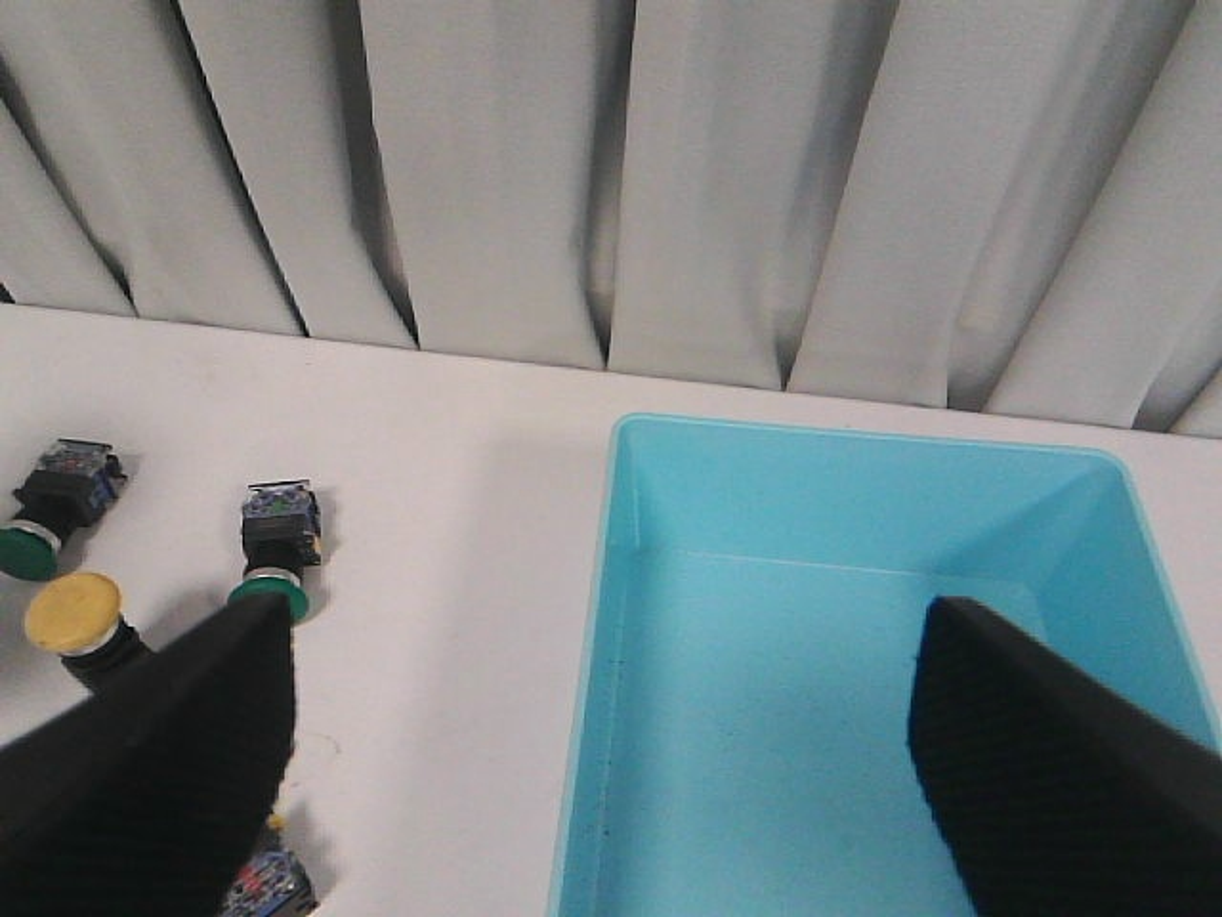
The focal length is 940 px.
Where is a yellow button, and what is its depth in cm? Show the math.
Location: (73, 612)
Endpoints: (72, 574), (72, 652)
Apparent span = 652 − 574 = 78 px
Real span ≈ 3.5 cm
Distance from the camera = focal length × real span / apparent span = 940 × 3.5 / 78 = 42.2 cm
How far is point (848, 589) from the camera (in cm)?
50.5
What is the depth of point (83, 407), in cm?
59.4
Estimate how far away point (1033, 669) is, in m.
0.094
